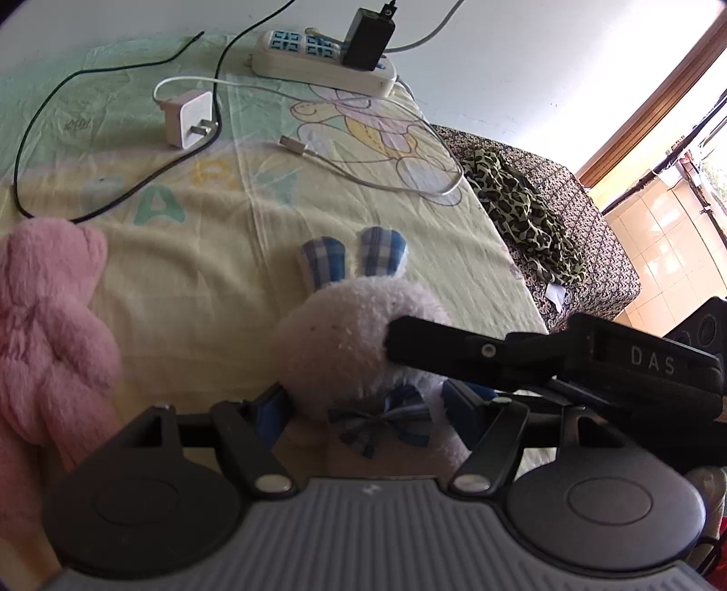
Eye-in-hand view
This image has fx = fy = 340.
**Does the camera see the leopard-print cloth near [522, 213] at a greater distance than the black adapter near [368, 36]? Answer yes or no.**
yes

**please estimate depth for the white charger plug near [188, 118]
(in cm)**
18.9 cm

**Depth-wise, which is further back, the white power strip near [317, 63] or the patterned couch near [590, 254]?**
the patterned couch

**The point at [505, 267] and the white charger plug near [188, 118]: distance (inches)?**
11.0 in

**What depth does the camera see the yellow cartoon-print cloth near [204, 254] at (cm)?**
17.7 cm

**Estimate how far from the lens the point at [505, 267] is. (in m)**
0.276 m

